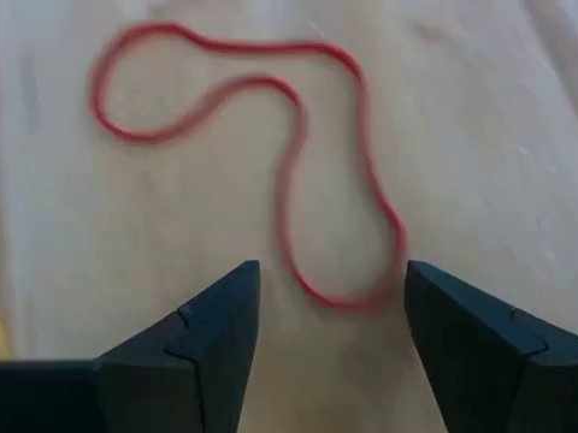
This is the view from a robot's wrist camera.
What's the distance from my viewpoint to pixel (25, 224)?
=> approximately 117mm
What distance is pixel (459, 69) from the camera at?
=> approximately 114mm
Measure how far pixel (553, 24) and pixel (326, 320) are from each other.
=> approximately 111mm
i need the depth for pixel (225, 212)
=> approximately 112mm
I want to know how far pixel (55, 179) is from pixel (176, 211).
=> approximately 39mm
how far apart pixel (459, 69) and pixel (225, 212)
=> approximately 81mm
